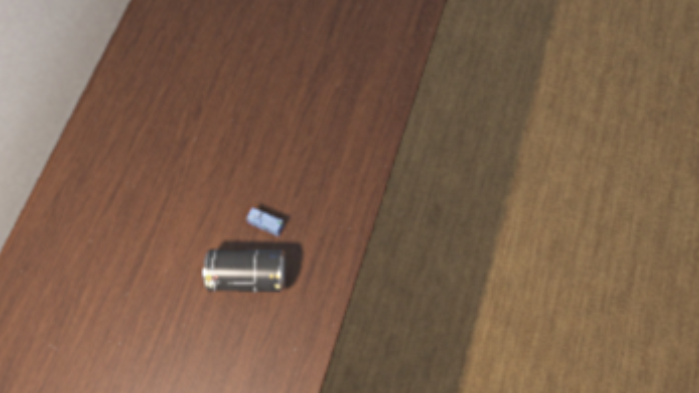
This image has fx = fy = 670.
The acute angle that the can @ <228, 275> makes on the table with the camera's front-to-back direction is 88°.
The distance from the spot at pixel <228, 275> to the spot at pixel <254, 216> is 11.4 cm.
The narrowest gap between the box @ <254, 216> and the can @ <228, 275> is 3.3 cm.
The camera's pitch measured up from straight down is 19°.
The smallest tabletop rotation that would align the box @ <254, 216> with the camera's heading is 65°.
